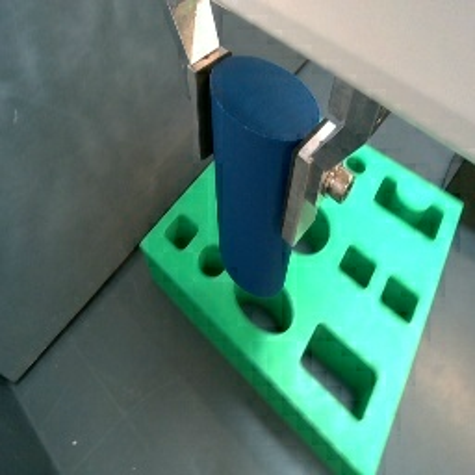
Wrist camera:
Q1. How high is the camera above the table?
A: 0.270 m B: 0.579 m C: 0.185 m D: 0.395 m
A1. A

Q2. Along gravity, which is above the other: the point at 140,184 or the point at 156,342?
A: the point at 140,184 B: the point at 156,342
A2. A

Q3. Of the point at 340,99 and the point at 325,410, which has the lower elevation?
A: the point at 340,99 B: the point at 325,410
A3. B

